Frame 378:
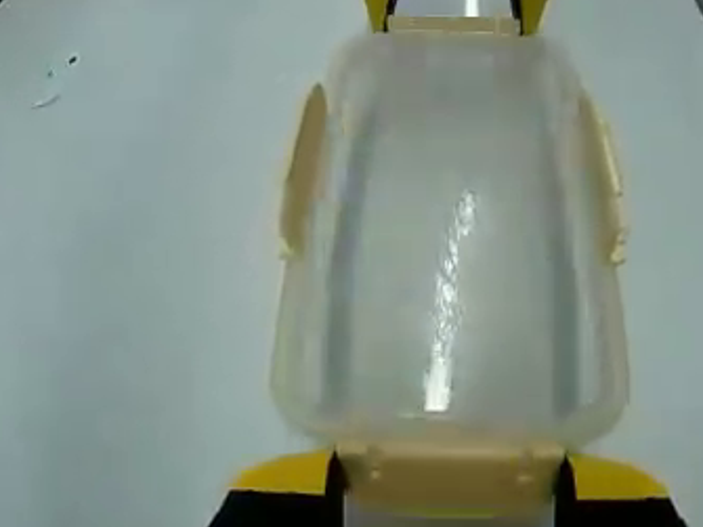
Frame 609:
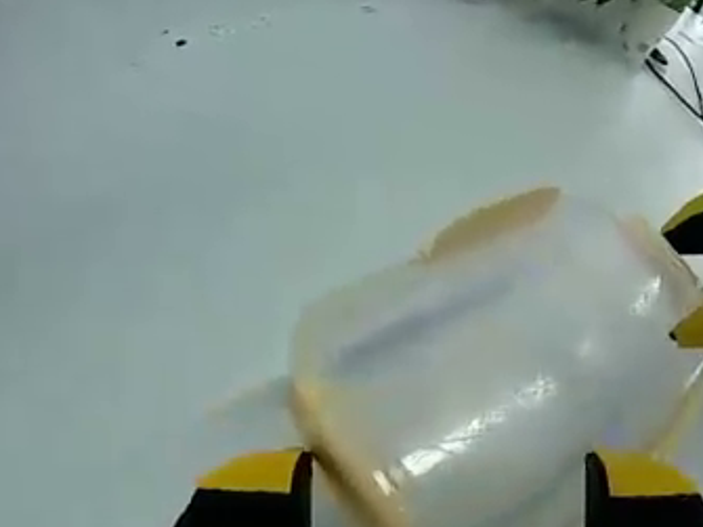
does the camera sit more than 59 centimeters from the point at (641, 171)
no
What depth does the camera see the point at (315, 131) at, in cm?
29.4
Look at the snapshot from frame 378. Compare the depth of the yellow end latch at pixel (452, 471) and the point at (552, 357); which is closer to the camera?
yellow end latch at pixel (452, 471)
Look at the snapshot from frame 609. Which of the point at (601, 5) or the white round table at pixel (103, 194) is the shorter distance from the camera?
white round table at pixel (103, 194)
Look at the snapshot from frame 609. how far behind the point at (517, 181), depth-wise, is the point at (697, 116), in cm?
16.3
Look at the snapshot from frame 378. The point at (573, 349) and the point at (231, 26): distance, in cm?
32.5
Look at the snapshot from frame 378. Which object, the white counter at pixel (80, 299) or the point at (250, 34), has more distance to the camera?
point at (250, 34)
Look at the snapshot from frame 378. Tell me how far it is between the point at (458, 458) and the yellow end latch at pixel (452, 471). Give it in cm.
0.4
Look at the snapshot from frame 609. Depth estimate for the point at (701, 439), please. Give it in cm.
19.0
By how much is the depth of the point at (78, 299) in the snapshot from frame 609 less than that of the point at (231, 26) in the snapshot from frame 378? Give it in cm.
10.7
